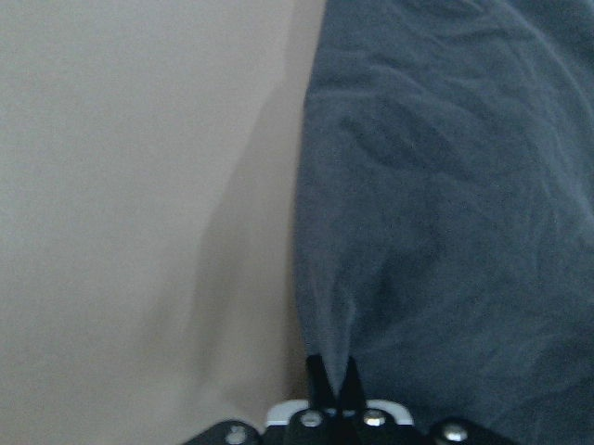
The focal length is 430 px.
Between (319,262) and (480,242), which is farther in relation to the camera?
(480,242)

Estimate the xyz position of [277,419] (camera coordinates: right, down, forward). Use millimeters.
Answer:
(-5, 49, 109)

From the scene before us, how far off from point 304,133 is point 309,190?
0.067 ft

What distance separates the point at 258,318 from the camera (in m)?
0.15

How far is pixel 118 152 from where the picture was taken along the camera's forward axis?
0.13 metres

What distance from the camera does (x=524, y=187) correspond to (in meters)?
0.18

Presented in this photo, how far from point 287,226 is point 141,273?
0.167 ft

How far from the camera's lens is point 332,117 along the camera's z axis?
15.6 cm

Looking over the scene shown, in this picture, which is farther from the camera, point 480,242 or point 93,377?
point 480,242

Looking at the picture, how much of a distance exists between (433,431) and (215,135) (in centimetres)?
10.7

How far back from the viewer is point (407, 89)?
164 mm

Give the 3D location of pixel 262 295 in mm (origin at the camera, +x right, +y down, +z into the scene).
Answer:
(-12, 25, 151)

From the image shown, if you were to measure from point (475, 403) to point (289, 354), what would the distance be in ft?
0.27

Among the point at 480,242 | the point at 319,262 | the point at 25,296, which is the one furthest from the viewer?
the point at 480,242

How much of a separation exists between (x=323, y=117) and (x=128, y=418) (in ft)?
0.39

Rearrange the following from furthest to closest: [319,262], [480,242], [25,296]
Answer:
[480,242], [319,262], [25,296]

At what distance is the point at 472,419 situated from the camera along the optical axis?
17.4 cm

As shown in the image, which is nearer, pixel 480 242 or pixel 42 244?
pixel 42 244

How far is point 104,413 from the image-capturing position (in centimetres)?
13.1

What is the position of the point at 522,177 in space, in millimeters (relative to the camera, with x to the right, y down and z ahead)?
(93, -20, 179)

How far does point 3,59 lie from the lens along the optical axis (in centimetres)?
12.2

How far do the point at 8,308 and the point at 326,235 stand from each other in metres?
0.10

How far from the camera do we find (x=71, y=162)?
128 millimetres
